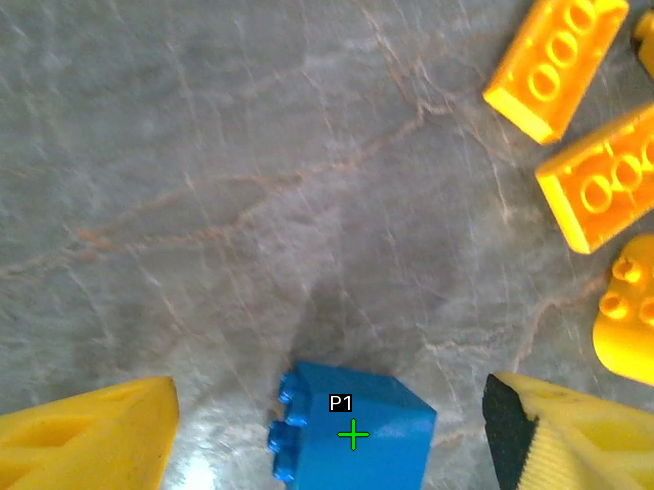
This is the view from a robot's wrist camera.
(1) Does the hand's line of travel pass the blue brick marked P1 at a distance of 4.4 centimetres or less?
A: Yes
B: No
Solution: A
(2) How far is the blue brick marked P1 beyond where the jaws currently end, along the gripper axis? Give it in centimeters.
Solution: 0.9 centimetres
